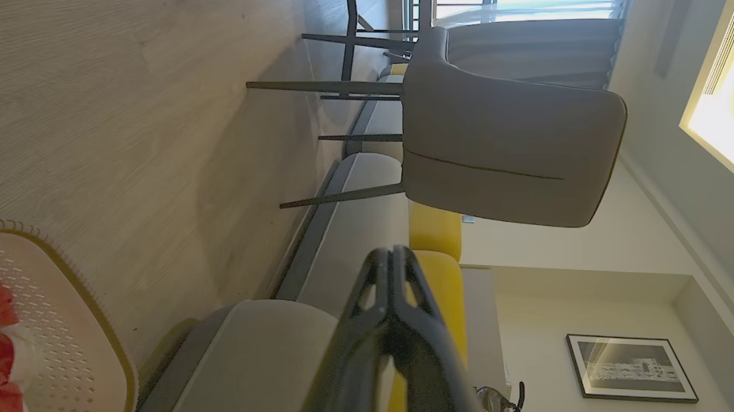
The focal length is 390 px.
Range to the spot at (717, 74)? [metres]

2.239 m

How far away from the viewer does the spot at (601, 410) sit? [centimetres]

195.7 cm

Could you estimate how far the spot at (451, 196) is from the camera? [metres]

1.102 m

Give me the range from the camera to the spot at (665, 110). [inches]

115.6 in

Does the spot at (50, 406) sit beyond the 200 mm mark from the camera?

Yes

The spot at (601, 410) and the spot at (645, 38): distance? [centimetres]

303.2 cm

